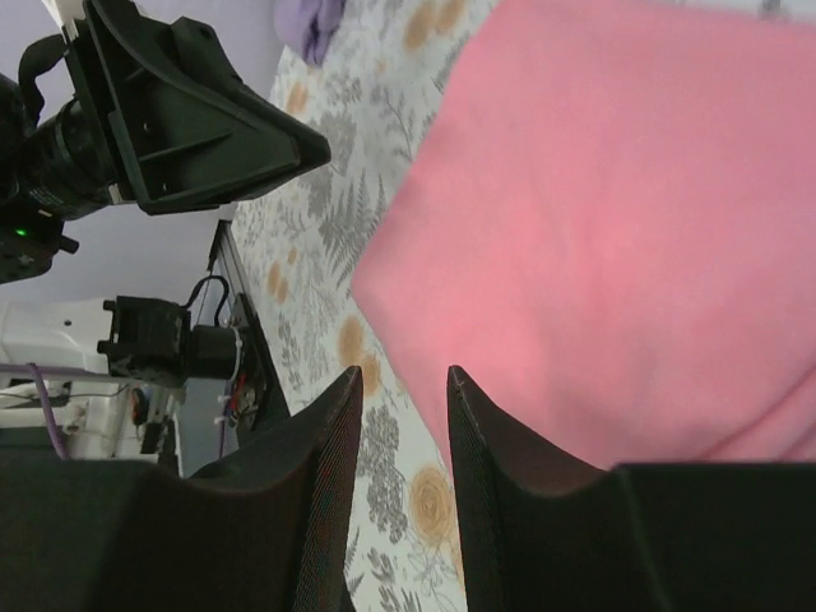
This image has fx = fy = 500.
How far ahead, along the approach direction, is the pink cloth @ column 593, row 241 from the gripper fingers? 0.061 metres
Left or right of the gripper: the pink cloth @ column 593, row 241? Right
